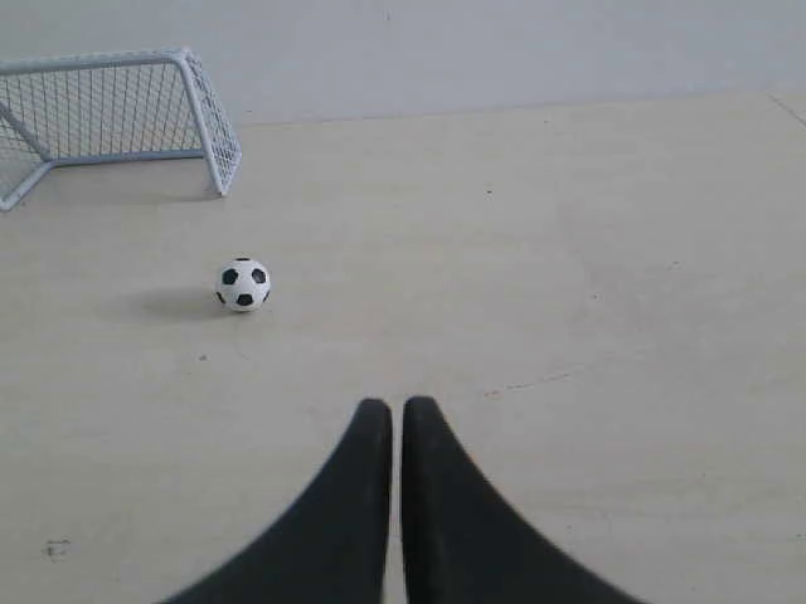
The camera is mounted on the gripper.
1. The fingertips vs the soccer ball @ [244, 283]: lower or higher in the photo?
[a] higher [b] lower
[b] lower
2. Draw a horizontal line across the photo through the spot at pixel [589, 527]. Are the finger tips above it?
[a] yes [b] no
[a] yes
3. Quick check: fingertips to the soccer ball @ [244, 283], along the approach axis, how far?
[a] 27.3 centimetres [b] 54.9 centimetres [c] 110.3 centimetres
[a] 27.3 centimetres
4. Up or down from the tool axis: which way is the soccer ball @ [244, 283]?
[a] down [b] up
[a] down
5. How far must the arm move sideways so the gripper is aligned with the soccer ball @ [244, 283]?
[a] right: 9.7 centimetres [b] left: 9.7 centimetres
[b] left: 9.7 centimetres
